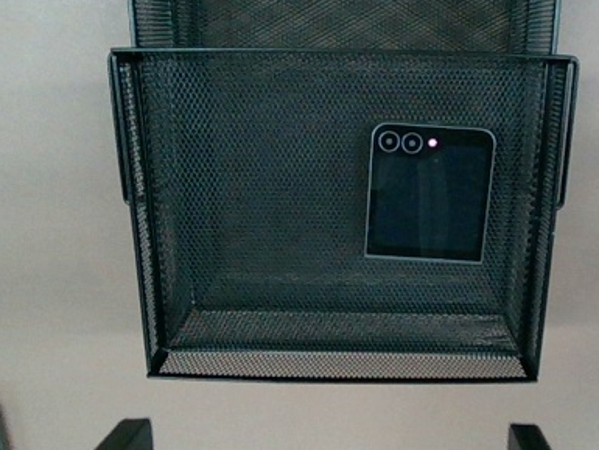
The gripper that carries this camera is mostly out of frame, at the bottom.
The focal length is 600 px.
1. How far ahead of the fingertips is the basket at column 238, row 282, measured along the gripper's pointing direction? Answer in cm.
33.9 centimetres
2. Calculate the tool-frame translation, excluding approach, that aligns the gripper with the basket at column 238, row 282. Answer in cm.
Left: 10.0 centimetres, down: 3.3 centimetres
